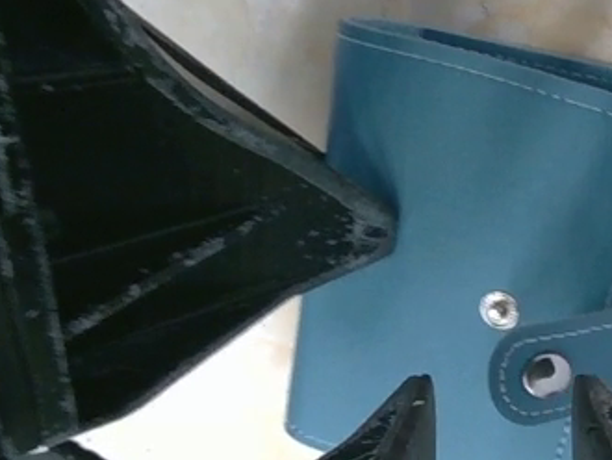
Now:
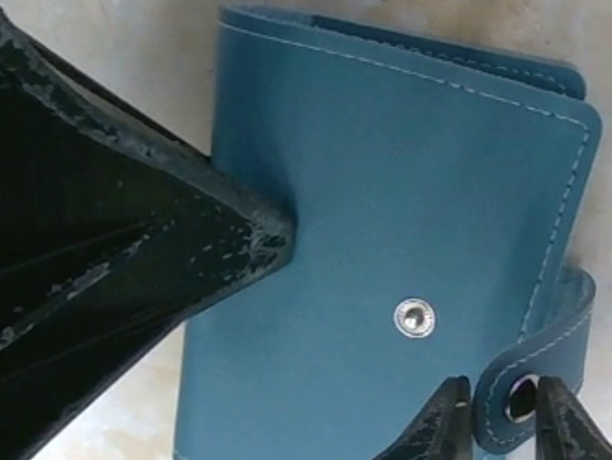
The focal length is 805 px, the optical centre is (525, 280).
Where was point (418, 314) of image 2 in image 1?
[502, 306]
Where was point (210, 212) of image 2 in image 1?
[315, 199]
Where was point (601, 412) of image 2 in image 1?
out of view
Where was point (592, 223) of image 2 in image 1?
out of view
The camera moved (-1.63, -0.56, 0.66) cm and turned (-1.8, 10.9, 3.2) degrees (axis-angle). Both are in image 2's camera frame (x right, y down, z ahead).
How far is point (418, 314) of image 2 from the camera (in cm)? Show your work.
Same point in image 1: (502, 306)
Lens distortion: small
Without the rotation = (502, 306) rotated by (1.8, -10.9, -3.2) degrees = (347, 287)
Shift in x = 347 - 418 = -71 px
Pixels from centre = 347 - 525 = -178 px
Depth = (focal length * move right - pixels from centre * move ahead) / shift = (805 * (-1.63) - (-178) * 0.66) / (-71) = (-1312.15 - (-117.48)) / (-71) = -1194.67 / (-71) = 16.8 cm
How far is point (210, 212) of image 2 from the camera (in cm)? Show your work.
Same point in image 1: (315, 199)
Lens distortion: small
Without the rotation = (315, 199) rotated by (1.8, -10.9, -3.2) degrees = (134, 184)
Shift in x = 134 - 210 = -76 px
Pixels from centre = 134 - 525 = -391 px
Depth = (focal length * move right - pixels from centre * move ahead) / shift = (805 * (-1.63) - (-391) * 0.66) / (-76) = (-1312.15 - (-258.06)) / (-76) = -1054.09 / (-76) = 13.9 cm
